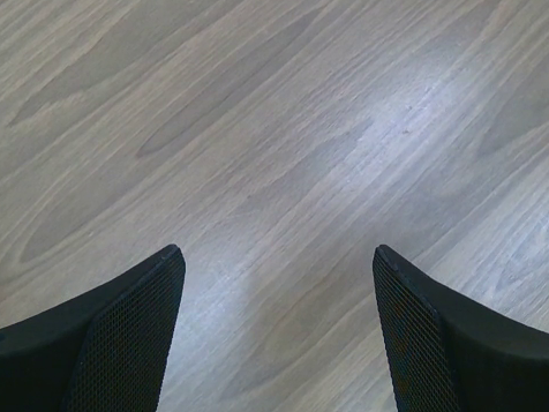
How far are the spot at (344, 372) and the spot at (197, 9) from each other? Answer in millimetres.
approx. 252 millimetres
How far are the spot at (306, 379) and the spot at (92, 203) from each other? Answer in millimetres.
approx. 170 millimetres
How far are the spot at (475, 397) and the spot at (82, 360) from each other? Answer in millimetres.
approx. 66 millimetres
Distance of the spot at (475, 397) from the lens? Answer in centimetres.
approx. 7 centimetres
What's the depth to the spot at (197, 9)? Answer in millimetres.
approx. 305 millimetres
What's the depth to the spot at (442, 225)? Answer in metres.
approx. 0.28 metres
